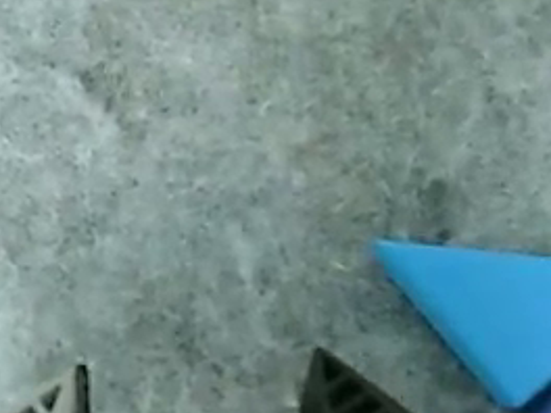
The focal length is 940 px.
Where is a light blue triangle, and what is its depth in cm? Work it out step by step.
Position in the image: (518, 316)
Edges: (506, 405), (522, 256)
Size in pixels = √((522 - 506)² + (405 - 256)²) = 150 px
True size ≈ 2.4 cm
Depth = focal length · true size / size in pixels = 940 · 2.4 / 150 = 15.0 cm
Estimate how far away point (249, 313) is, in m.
0.157
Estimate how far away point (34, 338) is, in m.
0.155
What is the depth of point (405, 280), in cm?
15.2
